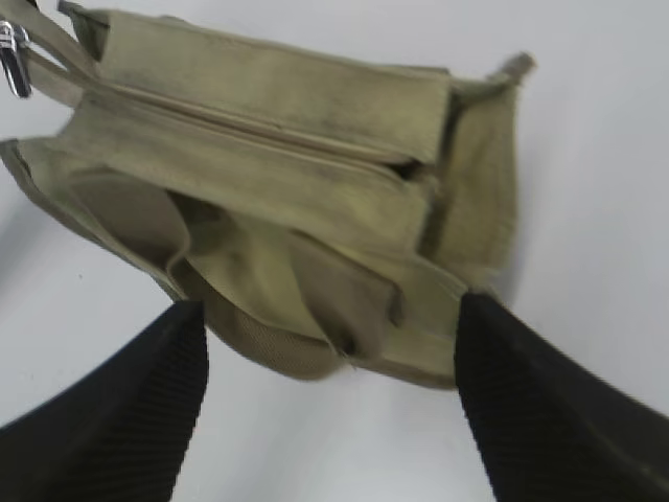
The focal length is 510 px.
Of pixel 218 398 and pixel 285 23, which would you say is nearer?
pixel 218 398

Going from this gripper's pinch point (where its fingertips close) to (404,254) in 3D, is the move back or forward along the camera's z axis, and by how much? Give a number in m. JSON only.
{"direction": "forward", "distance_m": 0.100}

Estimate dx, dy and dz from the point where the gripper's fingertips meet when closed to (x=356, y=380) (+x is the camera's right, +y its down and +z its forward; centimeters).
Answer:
(1.5, 7.9, 24.0)

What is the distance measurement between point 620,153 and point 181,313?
0.350m

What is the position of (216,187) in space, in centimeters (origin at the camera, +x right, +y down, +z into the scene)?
(-5.5, -2.0, 23.5)

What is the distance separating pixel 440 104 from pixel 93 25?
190 millimetres

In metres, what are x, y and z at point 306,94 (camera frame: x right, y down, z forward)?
(-0.014, -0.065, 0.242)

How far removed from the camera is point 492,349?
0.320 feet

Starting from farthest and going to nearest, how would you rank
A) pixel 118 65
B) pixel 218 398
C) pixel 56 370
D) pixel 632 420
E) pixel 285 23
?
pixel 285 23 > pixel 56 370 > pixel 218 398 > pixel 118 65 > pixel 632 420

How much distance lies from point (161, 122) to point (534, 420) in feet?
0.733

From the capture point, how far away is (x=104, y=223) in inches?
11.27

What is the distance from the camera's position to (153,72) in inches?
10.22

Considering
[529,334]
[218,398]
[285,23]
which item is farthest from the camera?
[285,23]

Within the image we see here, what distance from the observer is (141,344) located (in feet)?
0.313

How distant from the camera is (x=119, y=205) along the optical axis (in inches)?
10.71

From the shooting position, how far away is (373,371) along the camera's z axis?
14.18 inches

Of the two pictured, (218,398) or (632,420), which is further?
(218,398)

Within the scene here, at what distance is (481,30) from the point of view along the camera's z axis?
42.2 centimetres

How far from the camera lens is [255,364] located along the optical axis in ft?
1.272

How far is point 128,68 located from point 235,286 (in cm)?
14.4

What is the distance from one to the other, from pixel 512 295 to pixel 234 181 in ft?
0.700

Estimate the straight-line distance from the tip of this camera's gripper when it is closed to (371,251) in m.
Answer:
0.104

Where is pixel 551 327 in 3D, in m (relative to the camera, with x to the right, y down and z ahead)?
(0.140, 0.063, 0.338)

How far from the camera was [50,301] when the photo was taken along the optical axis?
1.519 feet

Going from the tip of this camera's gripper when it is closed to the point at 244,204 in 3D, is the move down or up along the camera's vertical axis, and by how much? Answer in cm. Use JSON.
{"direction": "up", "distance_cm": 3.8}

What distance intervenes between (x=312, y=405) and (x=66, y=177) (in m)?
0.218

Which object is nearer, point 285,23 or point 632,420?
point 632,420
